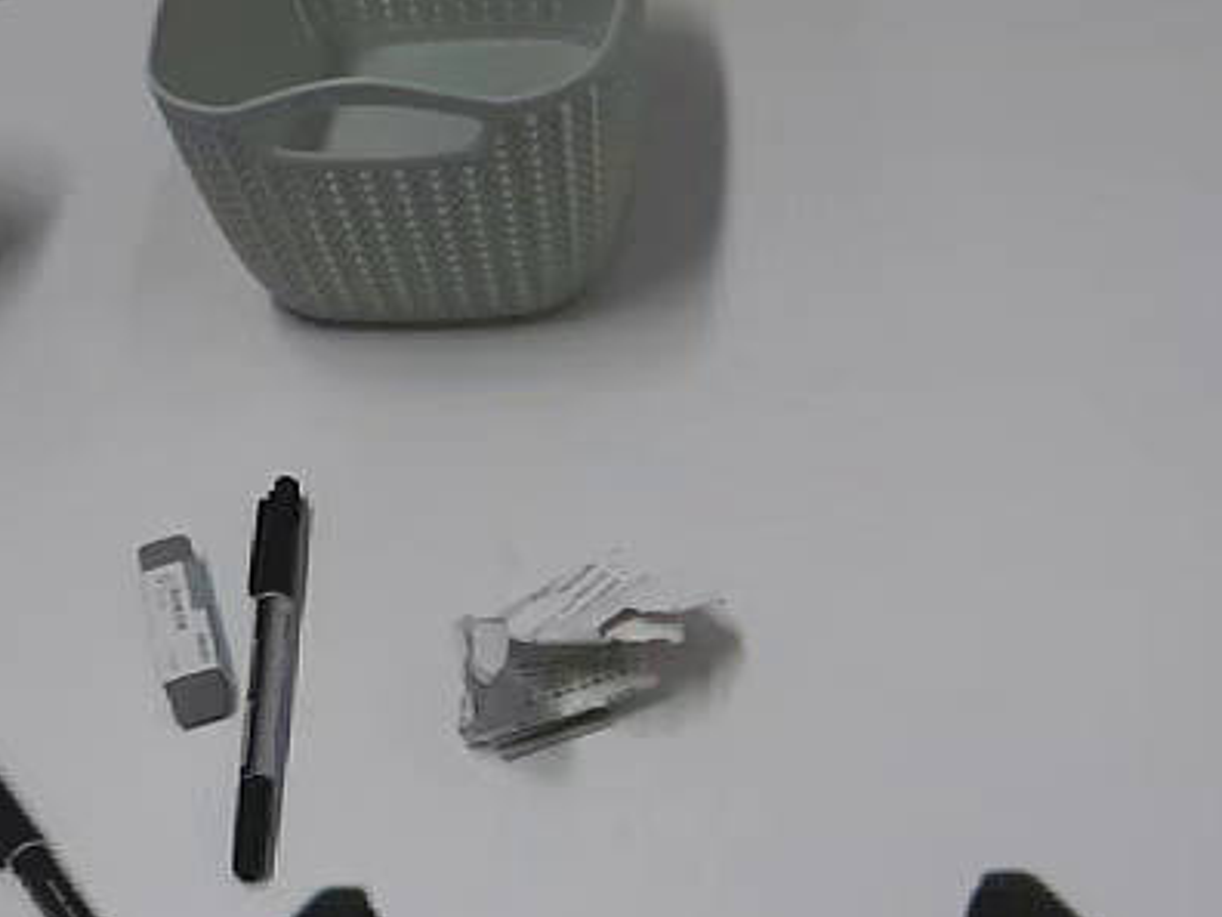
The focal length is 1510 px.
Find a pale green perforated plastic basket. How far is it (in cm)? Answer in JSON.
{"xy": [408, 159], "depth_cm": 45.1}
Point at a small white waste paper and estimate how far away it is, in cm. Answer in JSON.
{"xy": [566, 659], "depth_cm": 40.9}
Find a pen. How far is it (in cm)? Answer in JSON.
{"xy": [276, 575], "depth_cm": 44.0}
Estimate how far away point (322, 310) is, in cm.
51.1
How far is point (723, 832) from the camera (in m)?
0.39
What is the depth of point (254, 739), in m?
0.41
